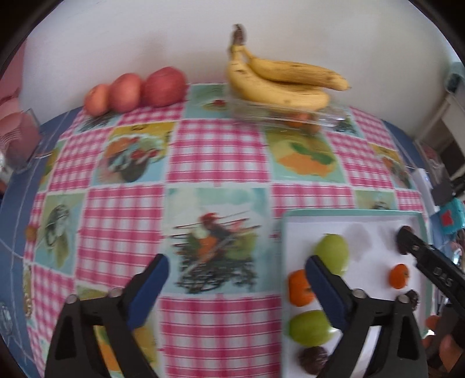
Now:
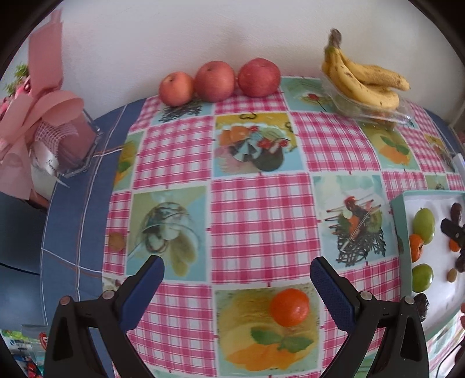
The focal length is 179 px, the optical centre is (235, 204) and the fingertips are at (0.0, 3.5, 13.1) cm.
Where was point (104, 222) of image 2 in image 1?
[28, 217]
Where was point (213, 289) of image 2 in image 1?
[75, 283]
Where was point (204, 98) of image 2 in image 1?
[114, 109]
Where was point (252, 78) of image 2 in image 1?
[151, 88]
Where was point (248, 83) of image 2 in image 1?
[148, 93]
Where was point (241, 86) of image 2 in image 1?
[144, 96]
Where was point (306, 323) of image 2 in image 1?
[141, 339]
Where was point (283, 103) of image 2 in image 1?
[181, 111]
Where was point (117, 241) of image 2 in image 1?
[33, 234]
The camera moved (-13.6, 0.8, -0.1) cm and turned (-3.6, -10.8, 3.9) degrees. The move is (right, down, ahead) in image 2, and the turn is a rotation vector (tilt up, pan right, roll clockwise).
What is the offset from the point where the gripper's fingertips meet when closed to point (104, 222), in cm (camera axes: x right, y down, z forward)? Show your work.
In image 1: (28, 217)
Lens distortion: too large to triangulate
Depth ≈ 22.2 cm
Right of the camera ≈ -20.4 cm
Down from the camera ≈ 2.8 cm
Offset = (right, down, depth) - fingertips = (-20.4, 2.8, 22.2) - (0.0, 3.5, 13.1) = (-20.4, -0.7, 9.1) cm
Between the fingers? no
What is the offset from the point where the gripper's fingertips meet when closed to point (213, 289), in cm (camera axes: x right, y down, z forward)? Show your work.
In image 1: (75, 283)
Lens distortion: too large to triangulate
Depth ≈ 17.6 cm
Right of the camera ≈ -2.3 cm
Down from the camera ≈ 9.1 cm
Offset = (right, down, depth) - fingertips = (-2.3, 9.1, 17.6) - (0.0, 3.5, 13.1) = (-2.3, 5.6, 4.5) cm
Between the fingers? no
